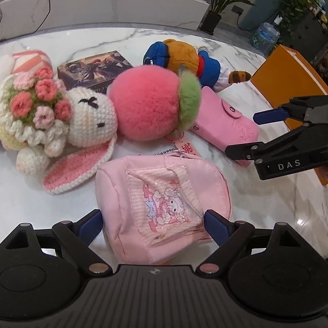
How far from the camera would you say the crocheted white bunny at (58, 121) is? Answer in m. No need to be exact. Reply in plain English. Answer: About 0.12 m from the camera.
What is the depth value of the pink zip pouch at (161, 199)? Answer in m. No need to be exact. Reply in plain English. Answer: The camera is 0.14 m from the pink zip pouch at (161, 199).
Of the point at (188, 20) and the point at (229, 133), which one is farther from the camera? Reply in plain English. Answer: Farther: the point at (188, 20)
Of the dark illustrated box at (95, 68) and the point at (34, 195), is the latter farther from the camera? Answer: no
